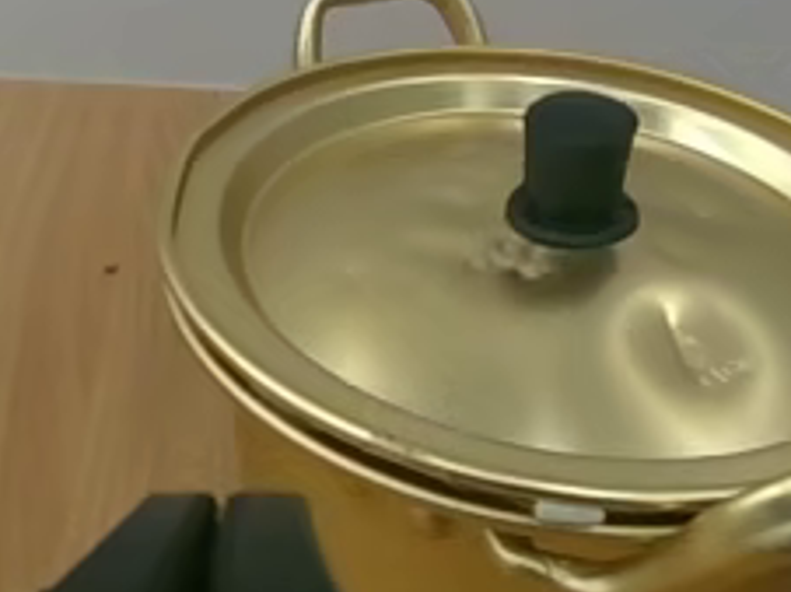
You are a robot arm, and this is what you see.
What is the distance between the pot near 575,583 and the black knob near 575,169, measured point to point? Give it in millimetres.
83 mm

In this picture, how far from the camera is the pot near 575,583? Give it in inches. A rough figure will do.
9 in

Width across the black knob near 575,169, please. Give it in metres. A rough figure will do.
0.02 m

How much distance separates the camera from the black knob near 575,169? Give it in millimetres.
273 mm

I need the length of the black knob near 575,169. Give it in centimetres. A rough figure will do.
3 cm

